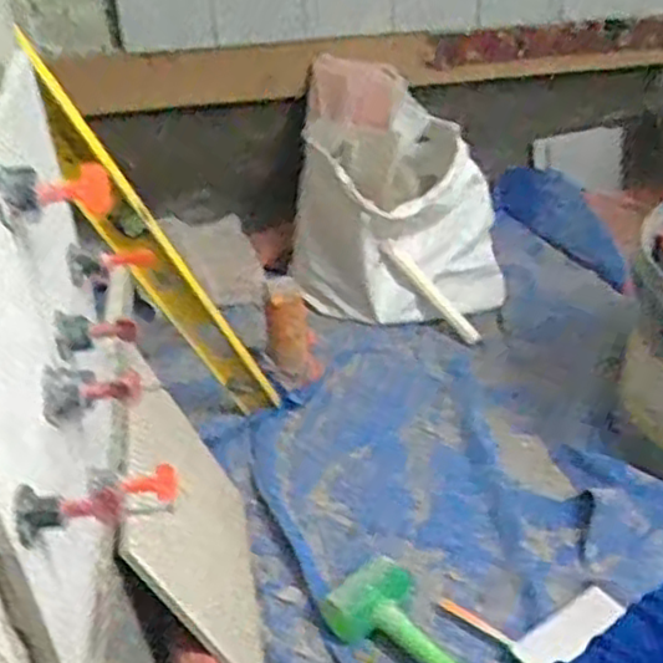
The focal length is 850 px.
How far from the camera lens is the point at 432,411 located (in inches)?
50.73

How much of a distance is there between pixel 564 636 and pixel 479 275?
662 mm

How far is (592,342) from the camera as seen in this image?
4.689 feet

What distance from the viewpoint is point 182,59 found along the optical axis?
1.476 m

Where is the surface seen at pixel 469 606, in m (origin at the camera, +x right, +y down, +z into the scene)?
(0.166, 0.330, 1.015)

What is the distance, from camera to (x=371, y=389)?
4.297ft

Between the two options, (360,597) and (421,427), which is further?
(421,427)

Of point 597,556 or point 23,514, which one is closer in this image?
point 23,514

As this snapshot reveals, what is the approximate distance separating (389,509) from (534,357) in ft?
1.449

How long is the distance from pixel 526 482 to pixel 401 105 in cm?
64.3

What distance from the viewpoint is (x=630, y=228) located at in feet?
5.241

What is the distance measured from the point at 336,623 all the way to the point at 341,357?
453 millimetres

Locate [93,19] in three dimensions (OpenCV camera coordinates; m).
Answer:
(-0.386, -0.508, 1.391)

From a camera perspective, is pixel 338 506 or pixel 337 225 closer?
pixel 338 506

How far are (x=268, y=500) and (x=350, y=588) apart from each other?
0.710ft

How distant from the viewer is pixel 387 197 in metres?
1.473

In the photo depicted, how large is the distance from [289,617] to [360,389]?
0.400 meters

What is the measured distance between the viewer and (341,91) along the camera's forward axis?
1416mm

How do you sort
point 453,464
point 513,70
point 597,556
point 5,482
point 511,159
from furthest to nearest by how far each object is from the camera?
point 511,159, point 513,70, point 453,464, point 597,556, point 5,482

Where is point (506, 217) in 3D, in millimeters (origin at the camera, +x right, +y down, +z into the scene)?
(326, -213, 1568)

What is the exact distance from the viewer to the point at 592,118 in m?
1.637

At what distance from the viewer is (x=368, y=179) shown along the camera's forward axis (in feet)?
4.808

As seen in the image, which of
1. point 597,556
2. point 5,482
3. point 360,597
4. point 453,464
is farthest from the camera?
point 453,464
